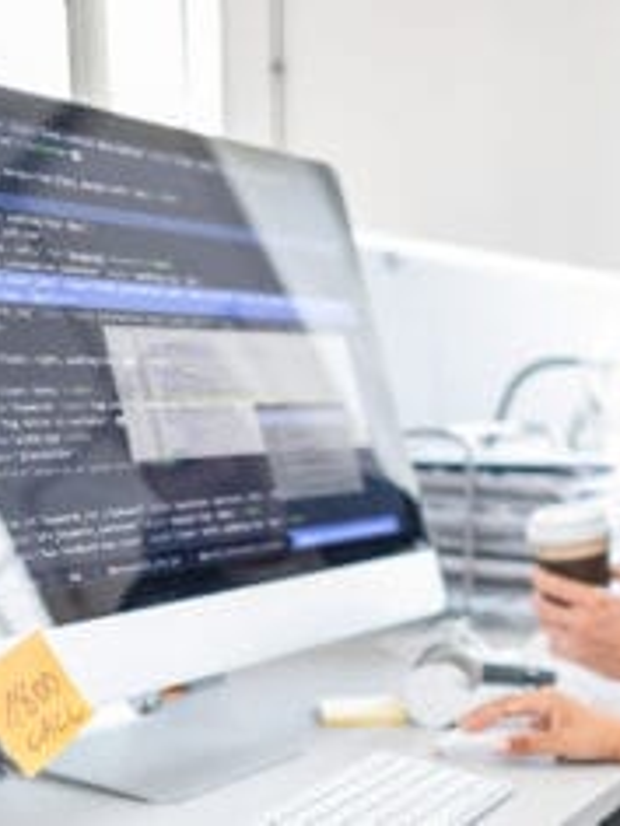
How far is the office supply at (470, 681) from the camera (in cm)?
99.1
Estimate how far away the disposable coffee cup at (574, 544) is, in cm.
107.1
